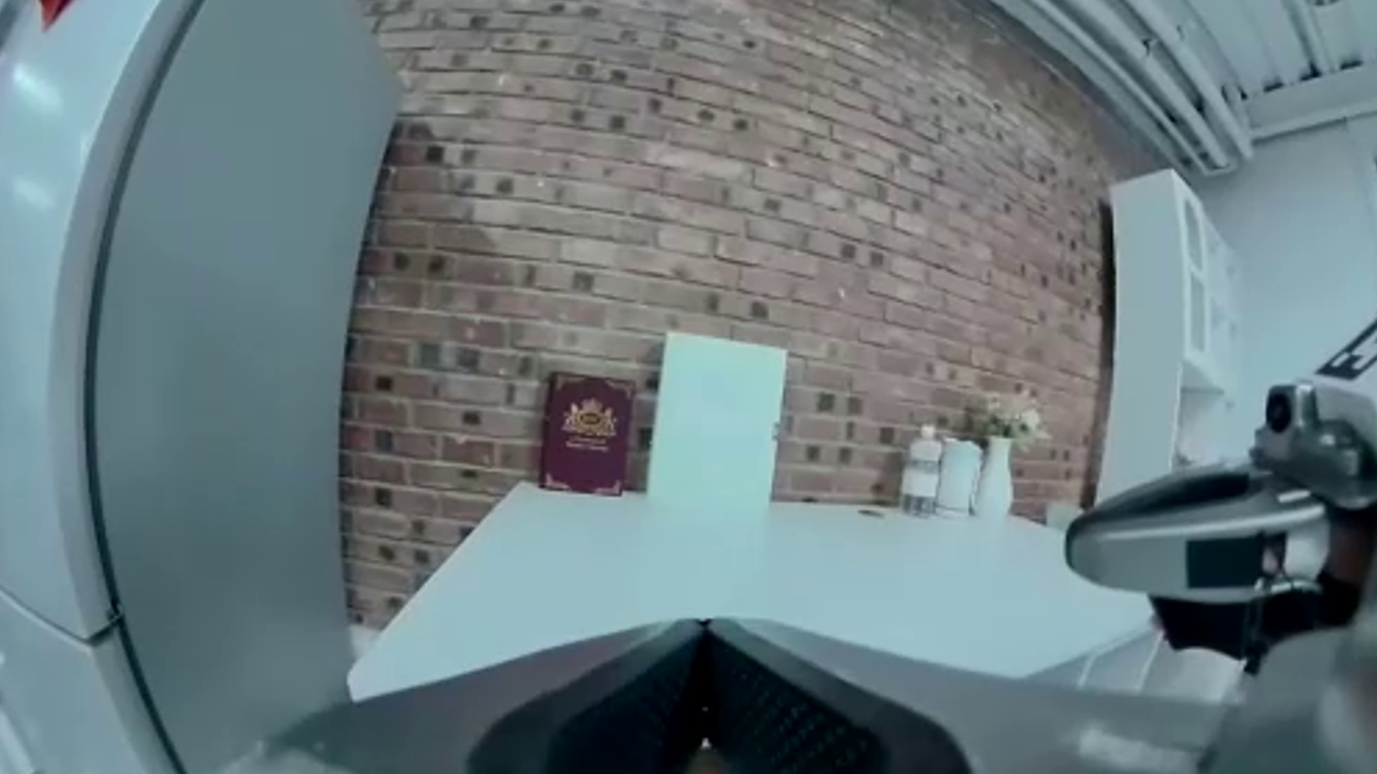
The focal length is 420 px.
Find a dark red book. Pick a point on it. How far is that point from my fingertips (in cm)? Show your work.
Where the fingertips would meet: pixel (719, 598), depth ≈ 11.0 cm
Dark red book: pixel (584, 459), depth ≈ 74.2 cm
Ahead = object depth − fingertip depth = 74.2 − 11.0 = 63.2 cm
Right of the fingertips ≈ -20.1 cm
Down from the fingertips ≈ 4.4 cm
Straight-line distance = √(ahead² + right² + down²) = √(63.2² + (-20.1)² + 4.4²) = 66.5 cm
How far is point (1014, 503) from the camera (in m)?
1.041
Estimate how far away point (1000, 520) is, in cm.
84.5
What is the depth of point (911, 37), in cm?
86.6
